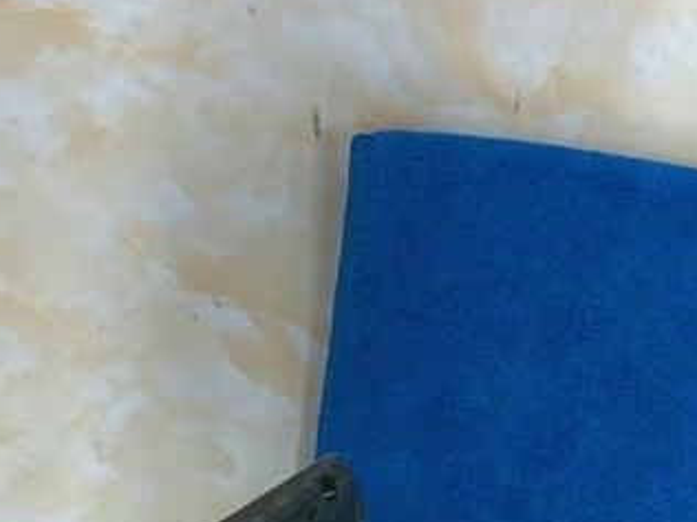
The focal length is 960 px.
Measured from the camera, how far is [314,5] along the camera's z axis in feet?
0.916

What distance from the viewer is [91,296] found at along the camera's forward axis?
0.905 feet

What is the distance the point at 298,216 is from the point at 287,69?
4.0 cm

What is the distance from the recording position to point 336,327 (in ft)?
0.895

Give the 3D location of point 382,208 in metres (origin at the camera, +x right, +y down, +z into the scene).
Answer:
(0.010, -0.015, 0.274)

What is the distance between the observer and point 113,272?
0.905 feet

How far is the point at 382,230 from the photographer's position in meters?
0.274

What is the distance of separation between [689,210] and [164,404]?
157mm

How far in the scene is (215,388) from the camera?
0.273 meters

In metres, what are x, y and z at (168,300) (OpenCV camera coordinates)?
(-0.046, 0.011, 0.275)

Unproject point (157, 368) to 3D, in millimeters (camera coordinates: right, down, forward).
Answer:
(-49, 30, 274)

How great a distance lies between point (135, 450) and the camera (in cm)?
27.3

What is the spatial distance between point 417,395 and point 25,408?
10.1cm

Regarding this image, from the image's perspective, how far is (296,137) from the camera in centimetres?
27.7

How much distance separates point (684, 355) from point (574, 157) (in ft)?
0.220

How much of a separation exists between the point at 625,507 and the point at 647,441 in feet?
0.068

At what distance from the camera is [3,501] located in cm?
27.3

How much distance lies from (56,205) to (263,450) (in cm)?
8.3
